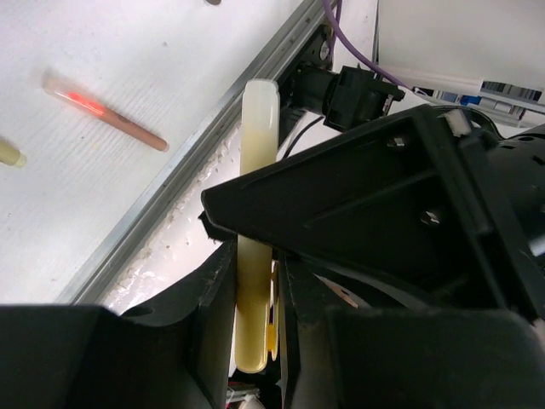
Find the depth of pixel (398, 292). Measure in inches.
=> About 4.4 inches
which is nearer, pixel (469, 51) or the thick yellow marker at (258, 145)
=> The thick yellow marker at (258, 145)
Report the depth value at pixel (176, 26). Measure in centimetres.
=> About 27.8 centimetres
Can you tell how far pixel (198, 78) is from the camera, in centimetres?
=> About 32.6 centimetres
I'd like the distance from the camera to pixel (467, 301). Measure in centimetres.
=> About 11.8 centimetres
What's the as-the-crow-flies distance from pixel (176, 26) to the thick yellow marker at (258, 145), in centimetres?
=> About 21.1 centimetres
